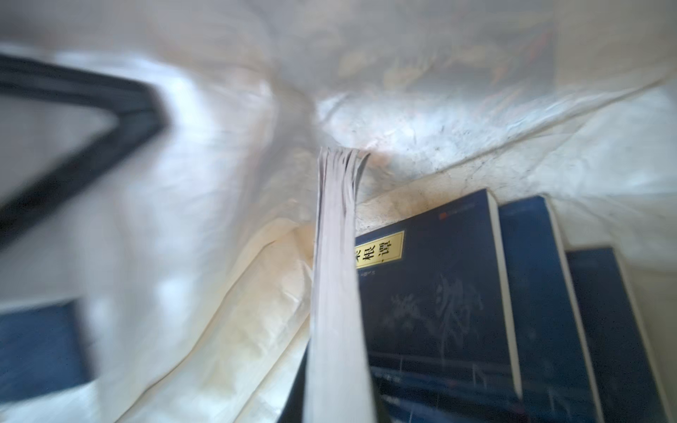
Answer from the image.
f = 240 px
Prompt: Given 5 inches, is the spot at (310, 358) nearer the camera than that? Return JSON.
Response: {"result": true}

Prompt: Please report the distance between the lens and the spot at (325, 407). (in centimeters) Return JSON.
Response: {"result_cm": 6.2}

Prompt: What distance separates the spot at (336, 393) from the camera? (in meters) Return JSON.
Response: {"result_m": 0.065}

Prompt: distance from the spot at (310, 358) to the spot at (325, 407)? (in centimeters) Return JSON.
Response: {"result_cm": 1.3}

